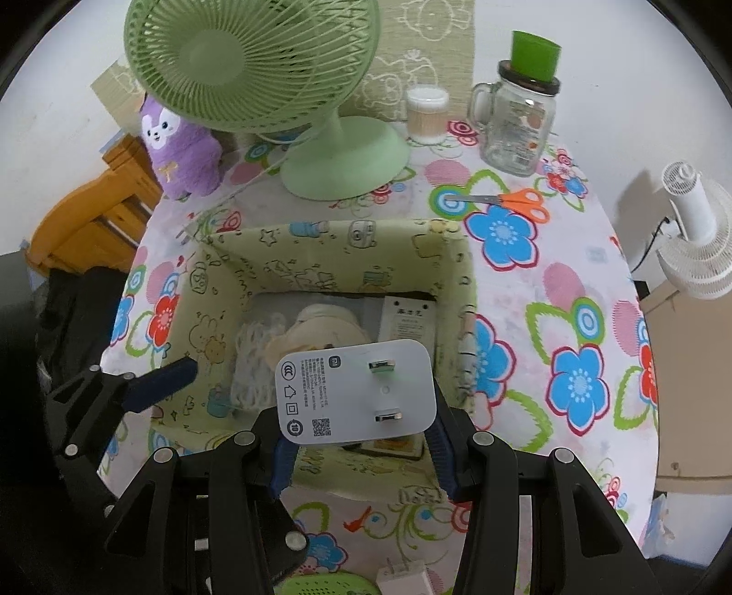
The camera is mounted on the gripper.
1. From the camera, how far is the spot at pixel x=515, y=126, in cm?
Depth: 23.0 centimetres.
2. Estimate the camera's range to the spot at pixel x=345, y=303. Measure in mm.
I'd estimate 256 millimetres.
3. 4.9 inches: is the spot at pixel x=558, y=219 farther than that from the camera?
Yep
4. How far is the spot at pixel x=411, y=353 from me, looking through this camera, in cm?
Estimated at 8.1 centimetres.
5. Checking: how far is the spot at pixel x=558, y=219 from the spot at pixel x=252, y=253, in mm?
332 millimetres or so.
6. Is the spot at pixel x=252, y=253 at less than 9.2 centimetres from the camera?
Nope
